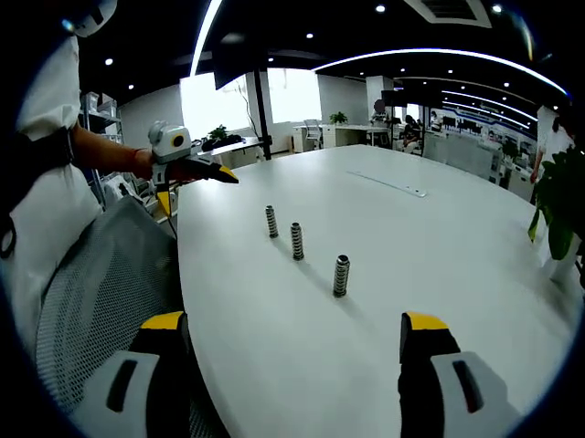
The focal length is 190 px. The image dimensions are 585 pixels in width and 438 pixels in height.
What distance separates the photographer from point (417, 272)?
235 mm

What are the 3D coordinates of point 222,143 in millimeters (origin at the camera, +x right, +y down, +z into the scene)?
(-928, -1052, 2163)

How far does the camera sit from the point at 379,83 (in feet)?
13.094

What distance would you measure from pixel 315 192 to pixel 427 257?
33.0 centimetres

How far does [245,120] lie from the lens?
4.117 m

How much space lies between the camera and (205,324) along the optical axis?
0.197 meters

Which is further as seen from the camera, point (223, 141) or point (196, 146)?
point (196, 146)

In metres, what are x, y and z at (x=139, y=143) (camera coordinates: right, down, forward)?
(-3.614, -1.919, 3.050)

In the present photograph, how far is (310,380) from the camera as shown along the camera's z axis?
0.138 meters

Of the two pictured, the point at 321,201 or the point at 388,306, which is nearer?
the point at 388,306

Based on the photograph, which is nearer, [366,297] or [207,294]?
[366,297]

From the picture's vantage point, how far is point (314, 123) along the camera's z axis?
14.329 ft

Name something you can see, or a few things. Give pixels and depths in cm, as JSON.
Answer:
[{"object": "spring", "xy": [340, 275], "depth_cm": 20.5}]

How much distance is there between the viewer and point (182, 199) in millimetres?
608

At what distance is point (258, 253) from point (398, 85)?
6567mm

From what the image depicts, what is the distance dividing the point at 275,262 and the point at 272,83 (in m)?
5.435

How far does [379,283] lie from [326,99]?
616.1 cm

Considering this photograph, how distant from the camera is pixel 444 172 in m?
0.651
